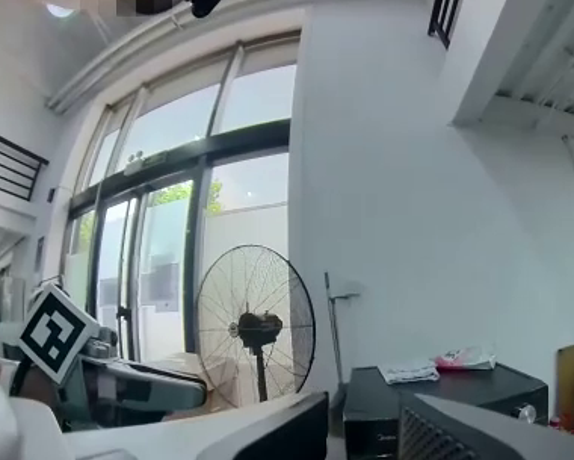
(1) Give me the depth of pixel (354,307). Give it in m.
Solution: 1.170 metres
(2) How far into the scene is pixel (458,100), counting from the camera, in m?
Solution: 1.209 metres
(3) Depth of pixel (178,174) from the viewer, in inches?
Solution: 92.0 inches
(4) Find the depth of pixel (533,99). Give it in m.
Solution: 1.084 metres
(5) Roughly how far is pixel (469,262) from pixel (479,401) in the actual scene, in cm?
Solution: 96.7 centimetres
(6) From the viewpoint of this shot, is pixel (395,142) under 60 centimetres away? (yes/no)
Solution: no
